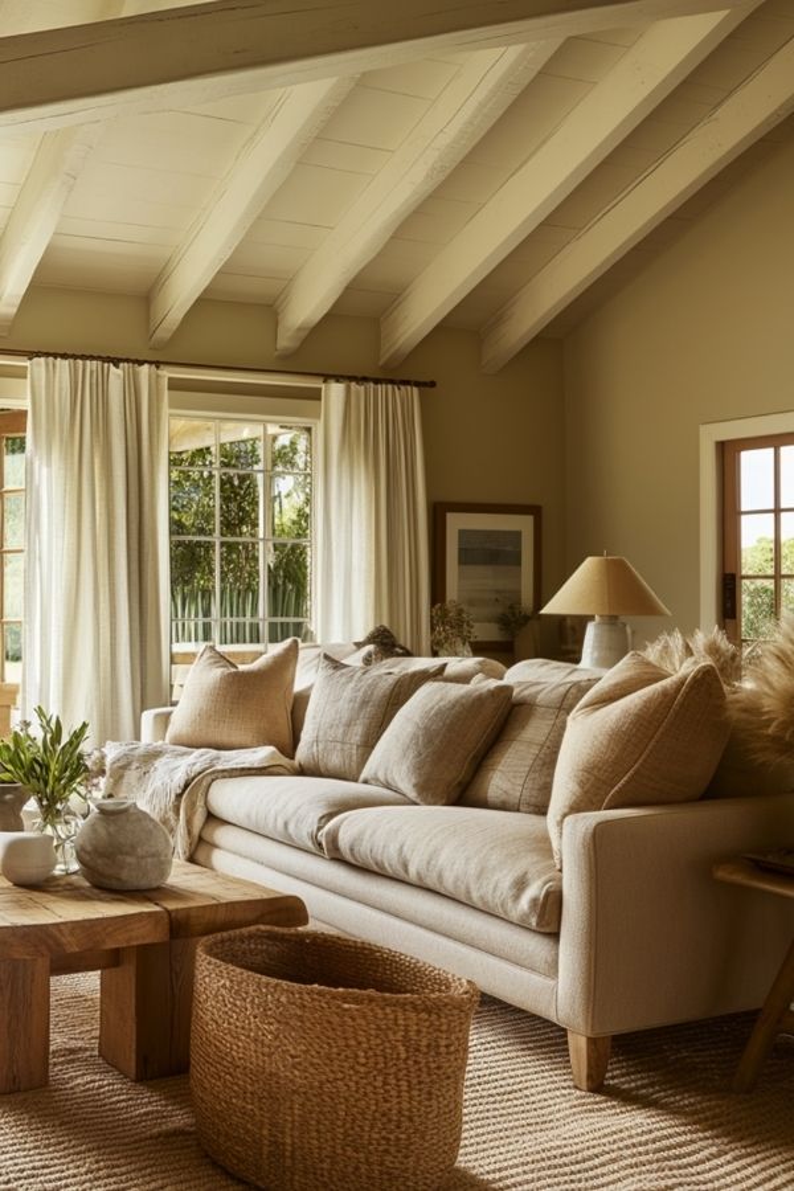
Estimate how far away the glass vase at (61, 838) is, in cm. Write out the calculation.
Endpoints: (69, 804), (68, 874)
Real span ≈ 16.9 cm
Apparent span = √((69 - 68)² + (874 - 804)²) = 70 px
Focal length ≈ 1340 px
Distance = focal length · real span / apparent span = 1340 · 16.9 / 70 = 323.5 cm
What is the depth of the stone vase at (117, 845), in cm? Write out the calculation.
Endpoints: (74, 847), (173, 847)
Real span ≈ 22.4 cm
Apparent span = 173 - 74 = 99 px
Distance = focal length · real span / apparent span = 1340 · 22.4 / 99 = 303.2 cm
